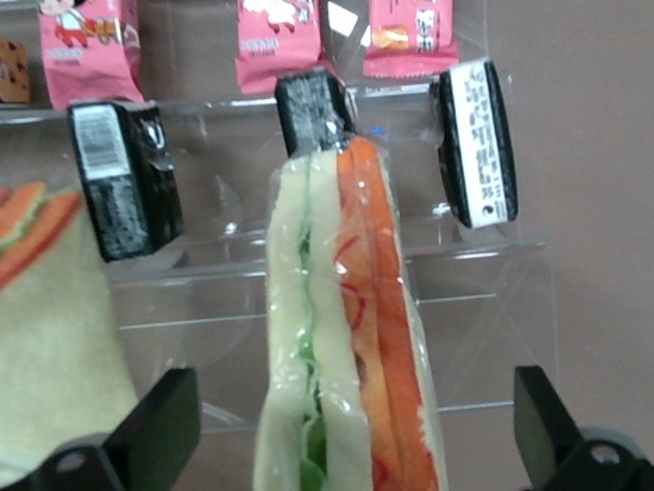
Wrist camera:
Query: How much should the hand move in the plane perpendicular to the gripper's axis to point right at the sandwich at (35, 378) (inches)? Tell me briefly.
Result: About 4.4in left and 0.6in down.
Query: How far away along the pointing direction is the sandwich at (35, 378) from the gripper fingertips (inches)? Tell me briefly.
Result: About 0.9in along the axis.
